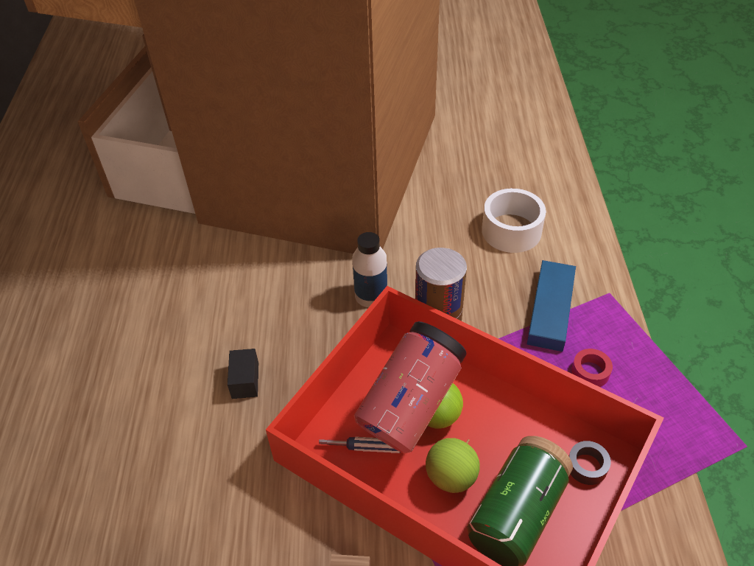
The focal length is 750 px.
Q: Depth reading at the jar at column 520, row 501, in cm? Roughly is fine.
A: 80
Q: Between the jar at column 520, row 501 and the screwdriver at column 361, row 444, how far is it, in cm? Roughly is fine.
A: 21
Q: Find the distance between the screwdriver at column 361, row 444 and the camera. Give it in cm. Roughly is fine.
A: 91
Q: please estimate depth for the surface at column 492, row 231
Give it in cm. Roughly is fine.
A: 113
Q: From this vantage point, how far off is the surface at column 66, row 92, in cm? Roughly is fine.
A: 146
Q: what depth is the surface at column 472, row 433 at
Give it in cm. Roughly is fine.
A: 94
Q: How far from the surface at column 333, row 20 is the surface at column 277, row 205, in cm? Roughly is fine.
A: 34
